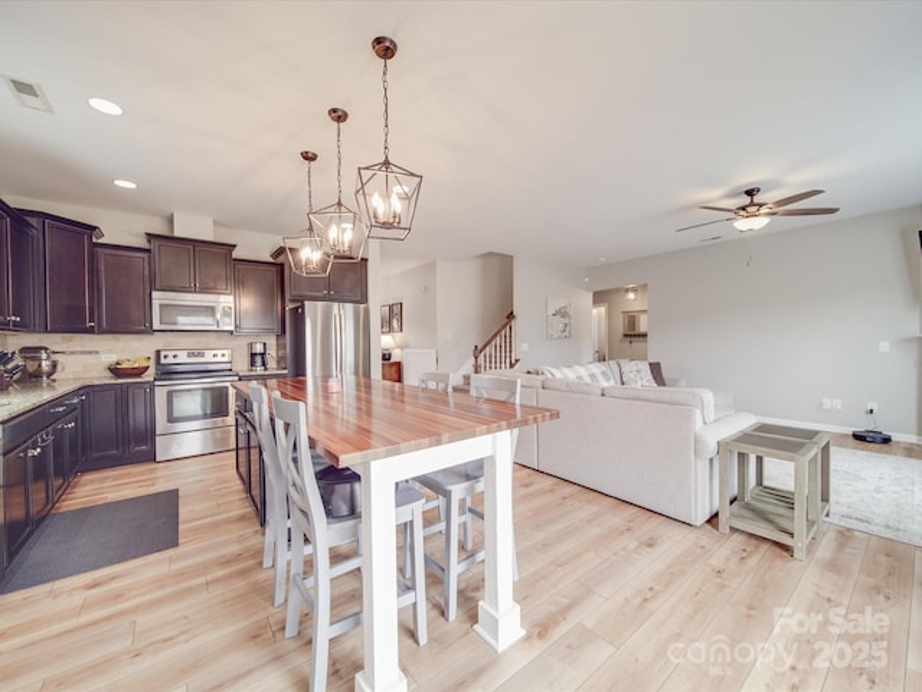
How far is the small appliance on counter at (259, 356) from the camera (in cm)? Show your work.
Opposite edges: (257, 340), (259, 371)
Physical size ≈ 38.1 cm
Apparent size = √((259 - 257)² + (371 - 340)²) = 31 px
Focal length ≈ 380 px
Distance = focal length × physical size / apparent size = 380 × 38.1 / 31 = 467.0 cm
